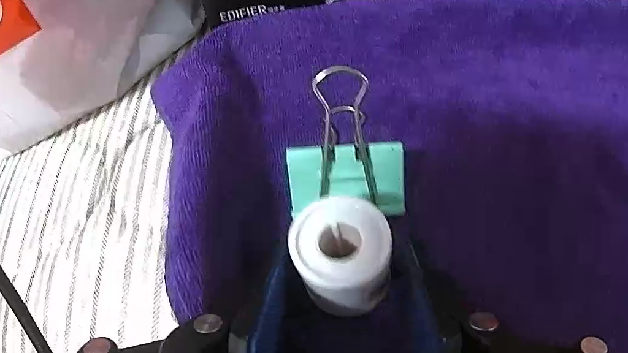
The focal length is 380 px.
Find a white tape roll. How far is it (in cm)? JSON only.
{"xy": [338, 238], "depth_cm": 10.5}
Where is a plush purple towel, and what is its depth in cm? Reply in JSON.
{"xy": [580, 204], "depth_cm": 13.2}
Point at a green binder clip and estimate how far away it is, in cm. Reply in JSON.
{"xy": [365, 168], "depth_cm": 13.2}
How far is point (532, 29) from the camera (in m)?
0.176
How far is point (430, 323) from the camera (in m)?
0.077
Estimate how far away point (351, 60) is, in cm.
17.1
